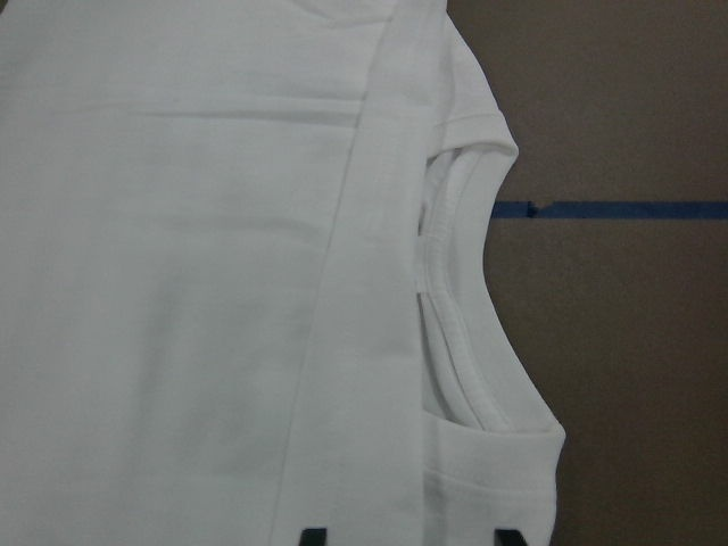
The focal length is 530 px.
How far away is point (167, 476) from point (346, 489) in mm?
72

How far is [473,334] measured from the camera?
0.750 feet

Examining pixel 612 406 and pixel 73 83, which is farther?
pixel 73 83

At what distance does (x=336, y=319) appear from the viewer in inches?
9.29

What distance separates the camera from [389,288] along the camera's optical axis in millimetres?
242

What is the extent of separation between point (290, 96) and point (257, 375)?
168 mm

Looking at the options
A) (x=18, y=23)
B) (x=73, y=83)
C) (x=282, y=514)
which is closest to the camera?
(x=282, y=514)

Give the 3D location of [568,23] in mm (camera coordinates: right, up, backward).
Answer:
(126, 155, -327)

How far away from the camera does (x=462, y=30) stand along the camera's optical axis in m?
0.331

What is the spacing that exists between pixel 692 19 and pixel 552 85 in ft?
0.350

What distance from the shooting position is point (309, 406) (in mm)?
218

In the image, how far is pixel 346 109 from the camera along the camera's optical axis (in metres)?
0.299

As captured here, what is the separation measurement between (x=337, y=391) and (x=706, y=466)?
0.146 metres

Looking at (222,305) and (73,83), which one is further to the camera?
(73,83)

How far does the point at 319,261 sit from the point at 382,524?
0.386 feet

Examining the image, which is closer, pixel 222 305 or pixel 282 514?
pixel 282 514

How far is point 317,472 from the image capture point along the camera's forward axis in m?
0.207

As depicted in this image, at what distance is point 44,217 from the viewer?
0.276m

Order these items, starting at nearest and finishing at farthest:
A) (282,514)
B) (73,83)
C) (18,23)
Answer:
(282,514)
(73,83)
(18,23)

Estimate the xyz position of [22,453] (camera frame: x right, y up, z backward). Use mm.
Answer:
(-143, -76, -218)

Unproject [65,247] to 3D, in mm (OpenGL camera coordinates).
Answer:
(-152, 12, -266)

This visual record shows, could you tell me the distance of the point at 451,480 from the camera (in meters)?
0.202

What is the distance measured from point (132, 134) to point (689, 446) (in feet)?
1.025
